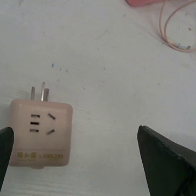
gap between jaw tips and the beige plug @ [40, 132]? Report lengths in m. 0.047 meters
